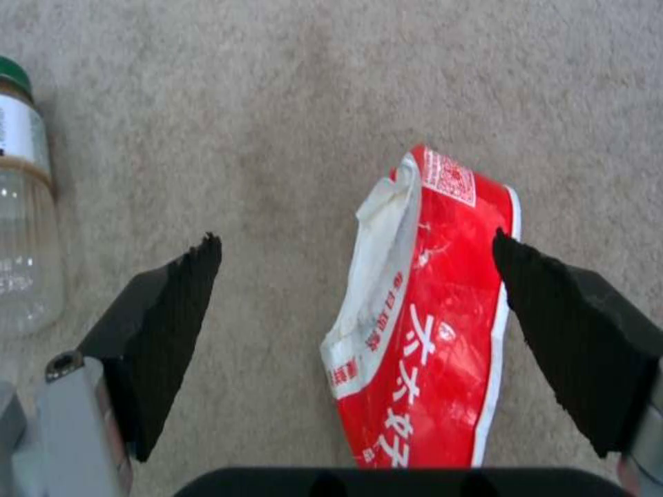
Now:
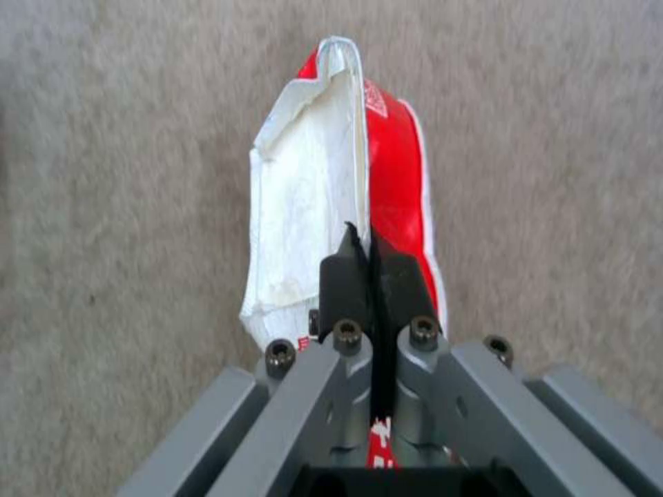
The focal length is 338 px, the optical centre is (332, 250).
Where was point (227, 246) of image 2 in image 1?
[268, 249]
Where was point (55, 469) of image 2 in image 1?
hidden
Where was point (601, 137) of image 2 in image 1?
[599, 145]
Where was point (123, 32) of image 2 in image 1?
[167, 58]
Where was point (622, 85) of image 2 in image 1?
[619, 97]
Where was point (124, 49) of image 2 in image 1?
[169, 74]
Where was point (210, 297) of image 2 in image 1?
[255, 294]
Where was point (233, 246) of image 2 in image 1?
[273, 249]
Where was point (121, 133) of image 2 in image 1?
[170, 150]
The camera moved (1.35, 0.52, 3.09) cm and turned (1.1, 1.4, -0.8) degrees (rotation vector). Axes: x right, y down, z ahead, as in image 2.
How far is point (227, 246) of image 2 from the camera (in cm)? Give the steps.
Same point in image 1: (268, 249)
Lens distortion: small
With the camera's turn undone = (268, 249) rotated by (-1.1, -1.4, 0.8) degrees = (259, 255)
Shift in x = 259 - 227 = 32 px
Pixels from centre = 259 - 332 = -73 px
Depth = (focal length * move right - pixels from centre * move ahead) / shift = (338 * 1.35 - (-73) * 3.09) / 32 = (456.3 - (-225.57)) / 32 = 681.87 / 32 = 21.3 cm
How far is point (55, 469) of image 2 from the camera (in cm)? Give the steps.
Same point in image 1: hidden, so can't triangulate
Estimated depth ~ 18.4 cm
